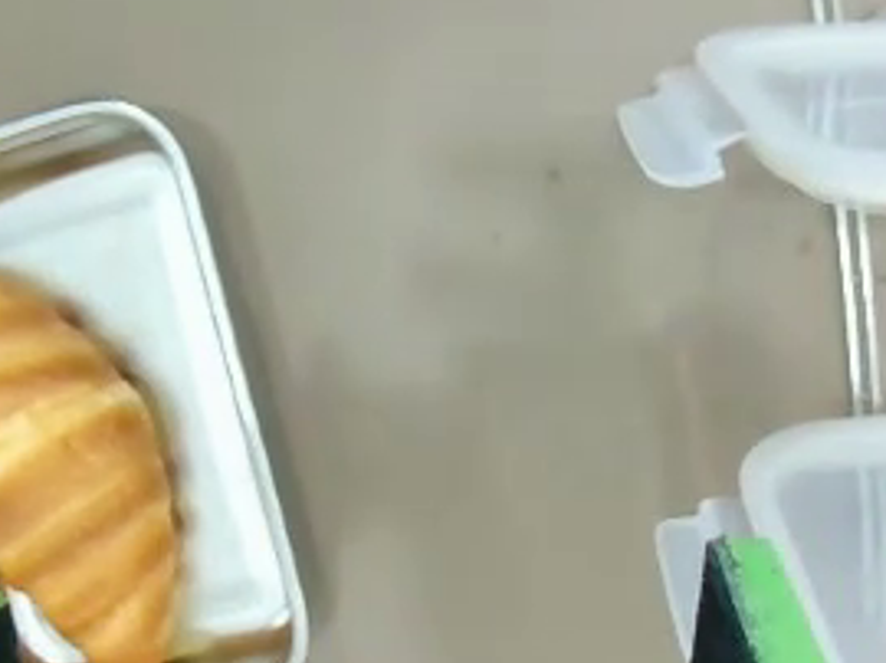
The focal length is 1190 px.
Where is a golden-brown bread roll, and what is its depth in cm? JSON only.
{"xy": [44, 438], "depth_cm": 34.7}
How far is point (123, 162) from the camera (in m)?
0.39
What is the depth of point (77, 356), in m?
0.37
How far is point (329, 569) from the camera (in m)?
0.38
